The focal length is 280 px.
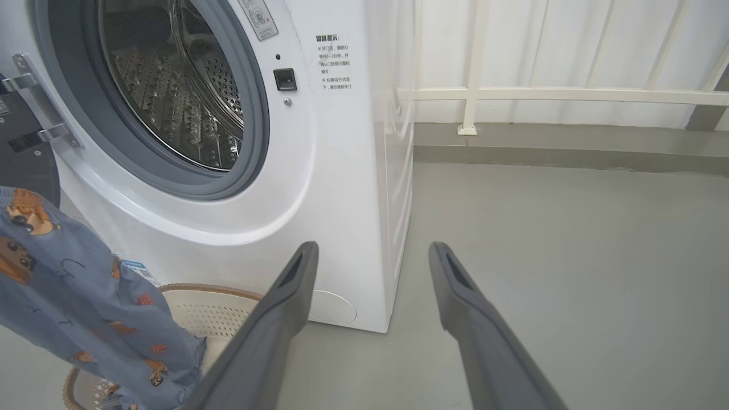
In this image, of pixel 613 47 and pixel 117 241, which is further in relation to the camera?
pixel 613 47

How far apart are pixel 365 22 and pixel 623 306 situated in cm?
66.4

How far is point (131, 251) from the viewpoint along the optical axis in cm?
53.1

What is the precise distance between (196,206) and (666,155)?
1283 mm

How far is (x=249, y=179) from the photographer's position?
0.378m

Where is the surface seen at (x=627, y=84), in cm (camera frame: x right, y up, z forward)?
(85.5, 38.8, 86.4)

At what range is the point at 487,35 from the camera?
0.889 meters

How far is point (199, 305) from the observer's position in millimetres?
508

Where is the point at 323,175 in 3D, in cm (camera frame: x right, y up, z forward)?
(-4.4, 3.3, 31.8)

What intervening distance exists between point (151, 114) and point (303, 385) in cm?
55.9

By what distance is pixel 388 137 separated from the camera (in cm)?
33.7

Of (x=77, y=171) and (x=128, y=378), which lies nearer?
(x=128, y=378)

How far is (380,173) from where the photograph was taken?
31.5 centimetres

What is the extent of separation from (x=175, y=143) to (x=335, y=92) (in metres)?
0.434

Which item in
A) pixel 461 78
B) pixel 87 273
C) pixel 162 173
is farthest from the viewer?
pixel 461 78

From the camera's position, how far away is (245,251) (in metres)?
0.443

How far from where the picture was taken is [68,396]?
0.341 meters

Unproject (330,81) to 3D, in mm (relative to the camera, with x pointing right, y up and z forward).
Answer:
(-29, 111, 254)

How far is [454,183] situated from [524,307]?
0.467 m

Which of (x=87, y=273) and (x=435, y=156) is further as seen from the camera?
(x=435, y=156)

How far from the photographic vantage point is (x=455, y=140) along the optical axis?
3.310ft

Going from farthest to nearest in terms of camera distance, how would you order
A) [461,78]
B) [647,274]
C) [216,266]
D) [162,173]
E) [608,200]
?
[461,78]
[608,200]
[647,274]
[216,266]
[162,173]

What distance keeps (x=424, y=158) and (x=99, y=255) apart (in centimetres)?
93.8
